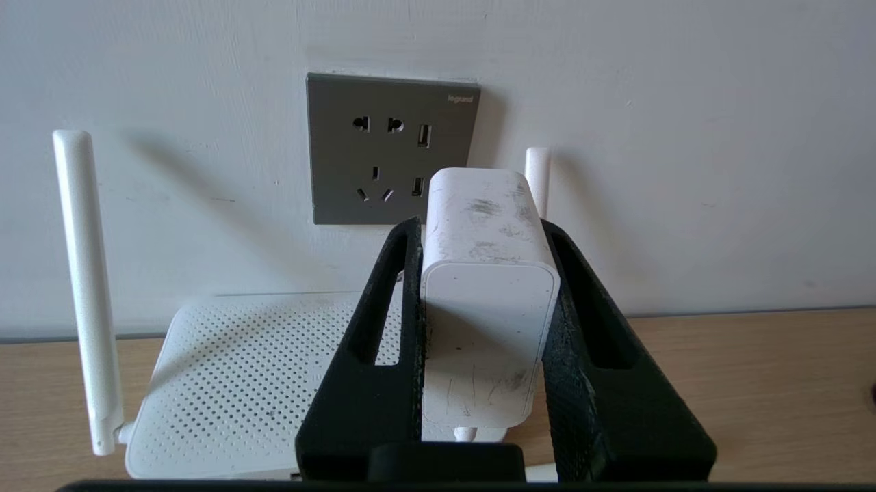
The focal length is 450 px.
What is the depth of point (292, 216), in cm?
27.2
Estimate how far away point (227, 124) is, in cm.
23.1
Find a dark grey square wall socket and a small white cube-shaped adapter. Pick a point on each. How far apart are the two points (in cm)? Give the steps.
Dark grey square wall socket: pixel (356, 170), depth: about 25.5 cm
Small white cube-shaped adapter: pixel (488, 274), depth: about 9.2 cm
Offset in the image plane: about 7.7 cm
Depth offset = 25.5 - 9.2 = 16.3 cm
Straight-line distance = sqrt(offset in the image plane^2 + depth offset^2) = sqrt(7.7^2 + 16.3^2) = 18.0 cm
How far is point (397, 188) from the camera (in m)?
0.268
